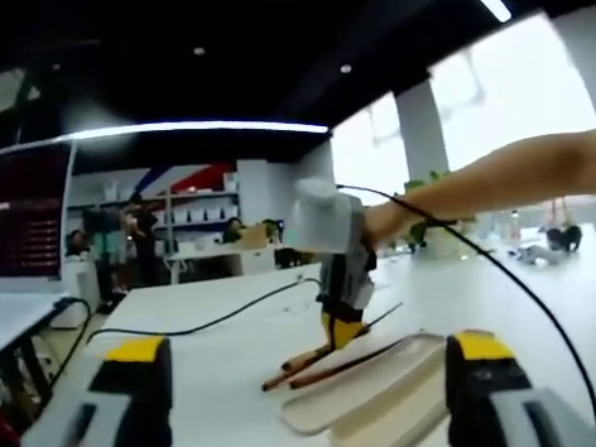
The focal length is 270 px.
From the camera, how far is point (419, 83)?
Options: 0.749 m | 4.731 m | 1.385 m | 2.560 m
2.560 m
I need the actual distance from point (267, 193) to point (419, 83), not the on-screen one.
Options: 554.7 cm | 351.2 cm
351.2 cm
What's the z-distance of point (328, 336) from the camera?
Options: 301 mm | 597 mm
301 mm
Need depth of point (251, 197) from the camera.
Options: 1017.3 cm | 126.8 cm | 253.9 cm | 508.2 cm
508.2 cm
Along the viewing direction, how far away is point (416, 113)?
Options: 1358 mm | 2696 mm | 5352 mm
2696 mm
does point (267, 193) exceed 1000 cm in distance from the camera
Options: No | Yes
No
